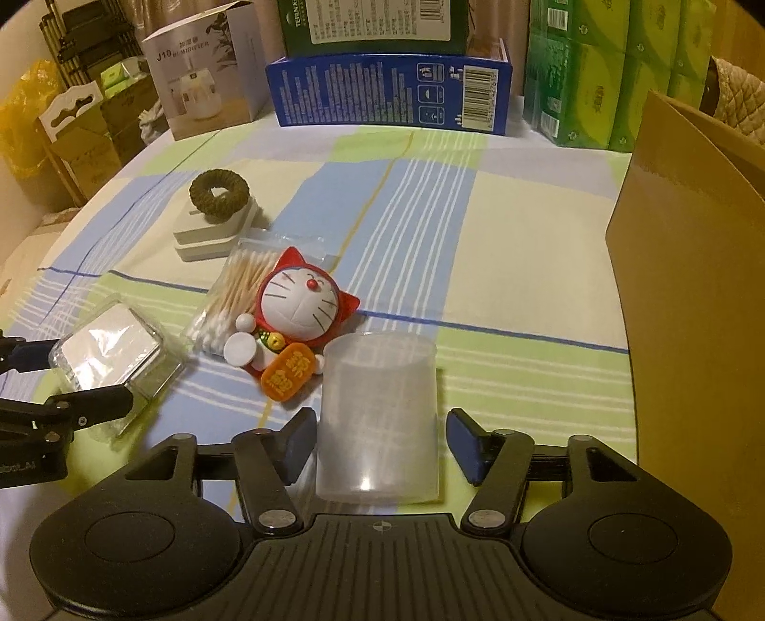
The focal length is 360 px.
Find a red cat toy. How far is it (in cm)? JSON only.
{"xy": [301, 307], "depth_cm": 16.8}
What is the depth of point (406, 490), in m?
0.11
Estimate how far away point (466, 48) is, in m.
0.27
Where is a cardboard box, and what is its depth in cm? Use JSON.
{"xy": [376, 89], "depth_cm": 32.6}
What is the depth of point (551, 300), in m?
0.20
